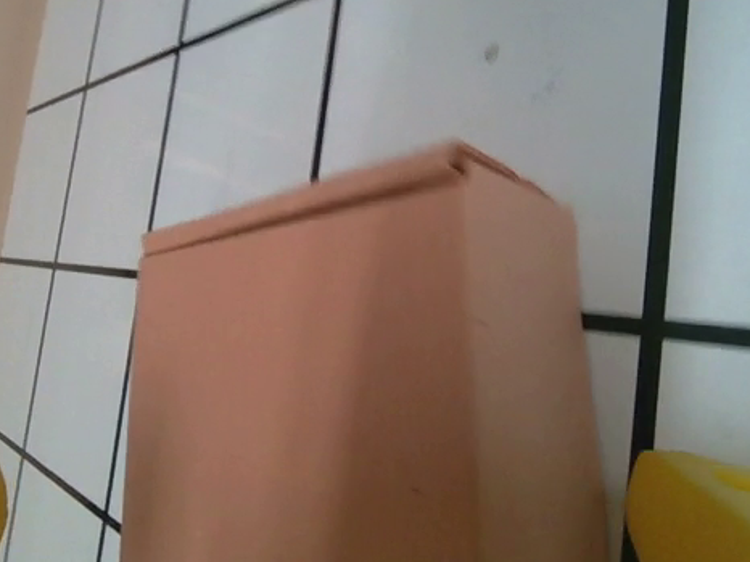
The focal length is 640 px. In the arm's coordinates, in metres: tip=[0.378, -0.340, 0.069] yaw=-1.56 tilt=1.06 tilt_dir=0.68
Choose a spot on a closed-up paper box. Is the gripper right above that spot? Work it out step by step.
Closed-up paper box: at (358, 409)
Going straight down, the gripper lands at: (399, 477)
Offset right in the image ≈ -0.008 m
Offset up in the image ≈ 0.011 m
Image right, in the arm's axes = (cos(yaw), sin(yaw)) = (cos(-1.56), sin(-1.56)) = (0.011, -1.000)
Image up, in the arm's axes = (-sin(yaw), cos(yaw)) = (1.000, 0.011)
Move = offset right * image right + offset up * image up = -0.008 * (0.011, -1.000) + 0.011 * (1.000, 0.011) = (0.011, 0.008) m
Goal = tip + move = (0.378, -0.340) + (0.011, 0.008) = (0.389, -0.332) m
Distance to move = sqrt(0.011^2 + 0.008^2) = 0.014 m
Lined up (within 0.02 m)? 0.014 < 0.02, so yes
